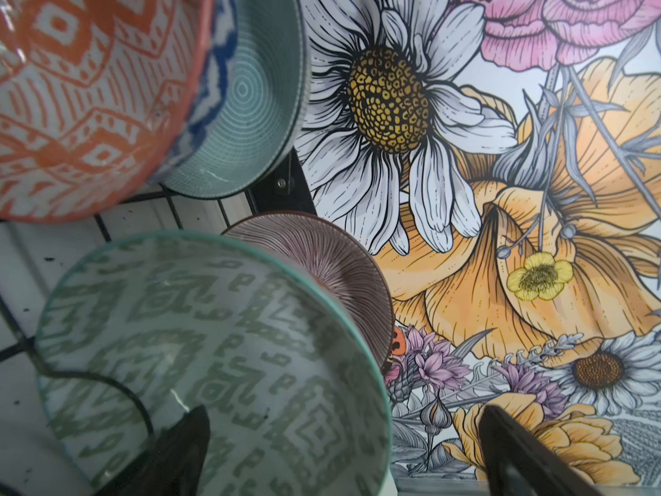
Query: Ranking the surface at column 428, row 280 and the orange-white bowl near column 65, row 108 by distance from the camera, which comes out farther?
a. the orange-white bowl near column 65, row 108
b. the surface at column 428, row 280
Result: b
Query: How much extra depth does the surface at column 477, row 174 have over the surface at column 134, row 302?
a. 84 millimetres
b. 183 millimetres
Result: b
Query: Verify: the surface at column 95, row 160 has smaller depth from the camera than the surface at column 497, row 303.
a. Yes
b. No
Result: a
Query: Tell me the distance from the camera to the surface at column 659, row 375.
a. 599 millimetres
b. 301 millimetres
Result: b
